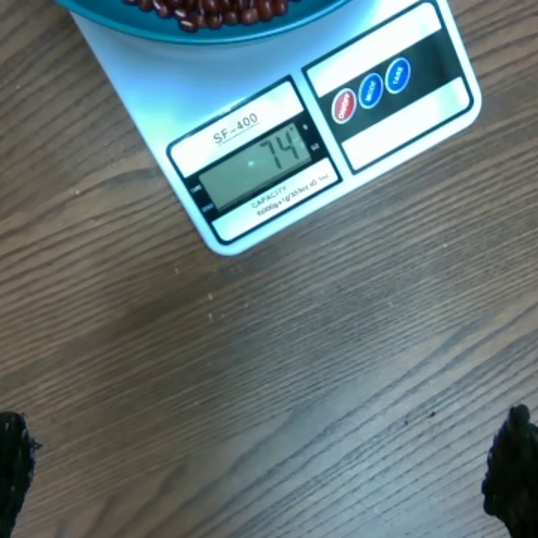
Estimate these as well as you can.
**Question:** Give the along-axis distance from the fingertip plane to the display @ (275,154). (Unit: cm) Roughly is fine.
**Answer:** 16 cm.

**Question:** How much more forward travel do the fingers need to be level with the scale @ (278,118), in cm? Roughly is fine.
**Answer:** 17 cm.

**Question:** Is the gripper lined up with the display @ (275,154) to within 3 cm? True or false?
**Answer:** True.

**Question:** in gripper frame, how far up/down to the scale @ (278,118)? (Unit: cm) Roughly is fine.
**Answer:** 4 cm up.

